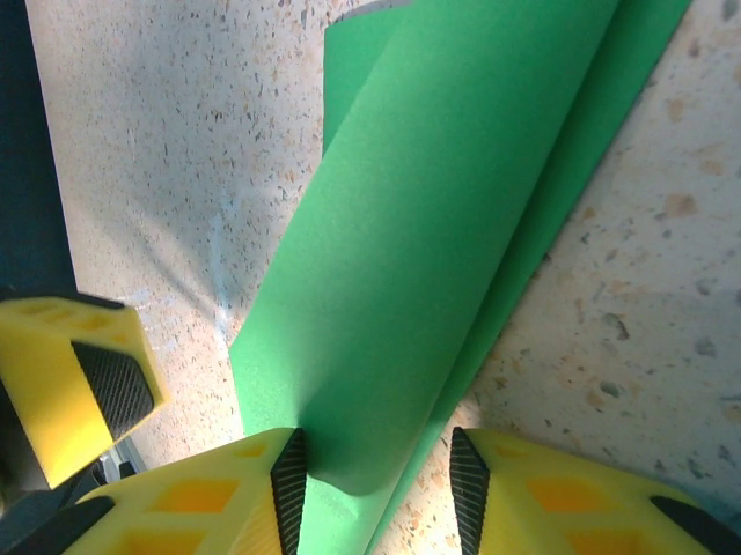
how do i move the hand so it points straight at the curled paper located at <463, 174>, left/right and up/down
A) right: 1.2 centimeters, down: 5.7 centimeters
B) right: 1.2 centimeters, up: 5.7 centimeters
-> B
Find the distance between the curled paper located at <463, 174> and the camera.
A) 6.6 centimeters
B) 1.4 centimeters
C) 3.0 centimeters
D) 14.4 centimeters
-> A
